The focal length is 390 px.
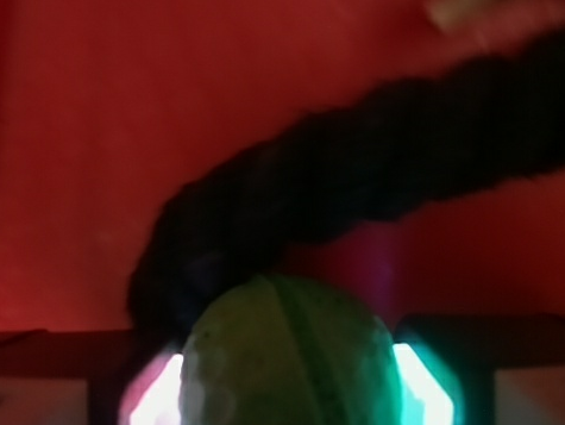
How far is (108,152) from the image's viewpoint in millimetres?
81

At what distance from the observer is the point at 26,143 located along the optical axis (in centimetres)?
8.2

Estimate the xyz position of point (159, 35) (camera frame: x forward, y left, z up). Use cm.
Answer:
(7.5, 2.4, 3.5)

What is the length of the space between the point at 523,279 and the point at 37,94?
4.30 inches

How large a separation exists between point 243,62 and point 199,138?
0.68 inches

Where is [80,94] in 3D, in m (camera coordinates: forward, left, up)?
(0.078, 0.042, 0.024)

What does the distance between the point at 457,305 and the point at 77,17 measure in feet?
0.322

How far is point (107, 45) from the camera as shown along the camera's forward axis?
7.6 centimetres

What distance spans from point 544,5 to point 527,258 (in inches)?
1.91

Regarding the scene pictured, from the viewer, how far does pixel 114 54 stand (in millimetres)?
76

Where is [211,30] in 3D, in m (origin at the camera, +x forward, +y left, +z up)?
(0.074, 0.014, 0.035)

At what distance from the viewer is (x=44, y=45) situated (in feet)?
0.249

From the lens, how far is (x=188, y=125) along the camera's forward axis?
7.9cm

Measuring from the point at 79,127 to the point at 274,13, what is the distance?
0.152 ft

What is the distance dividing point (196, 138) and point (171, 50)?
0.70 inches

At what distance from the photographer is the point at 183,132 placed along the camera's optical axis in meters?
0.079

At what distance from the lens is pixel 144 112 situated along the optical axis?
0.258 feet

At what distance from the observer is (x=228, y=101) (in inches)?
3.02
